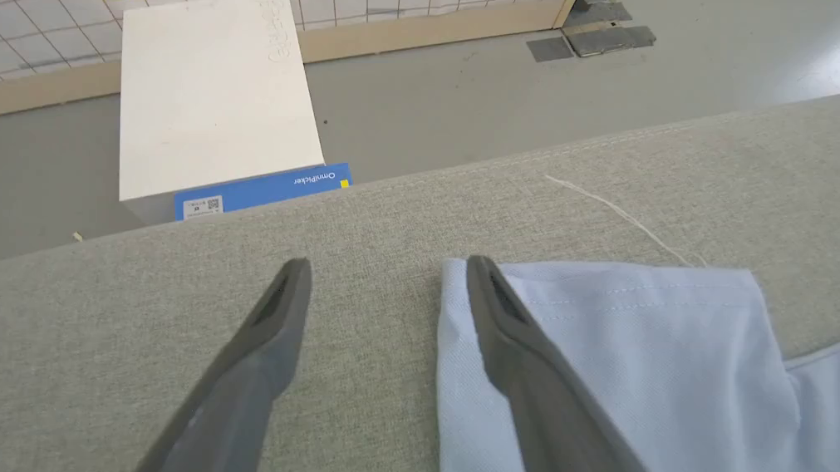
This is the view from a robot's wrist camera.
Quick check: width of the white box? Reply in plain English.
The white box: about 22.2 cm.

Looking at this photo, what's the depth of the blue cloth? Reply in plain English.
It's roughly 14.8 cm from the lens.

